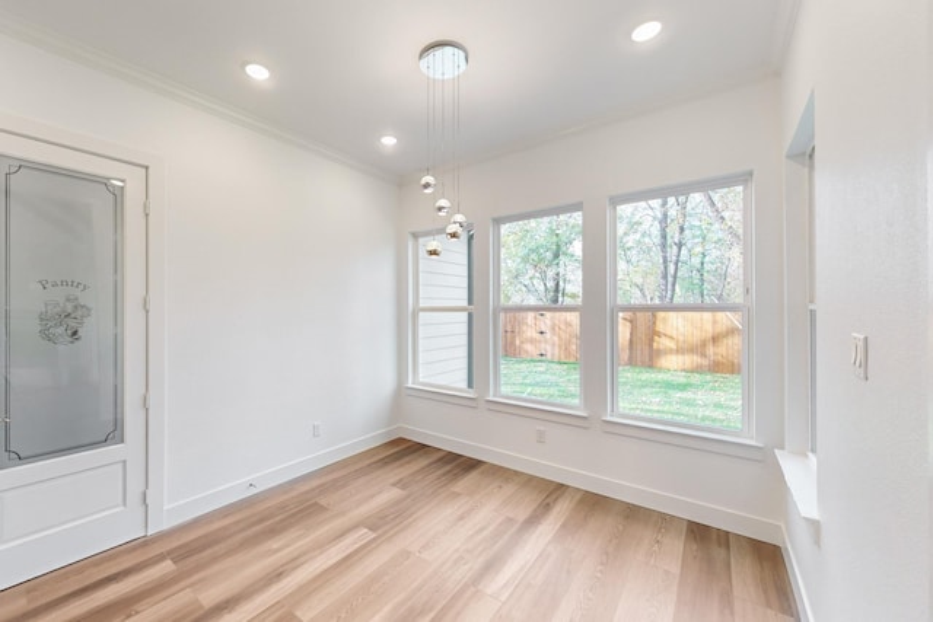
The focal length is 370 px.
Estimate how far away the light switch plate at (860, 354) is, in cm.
102.6
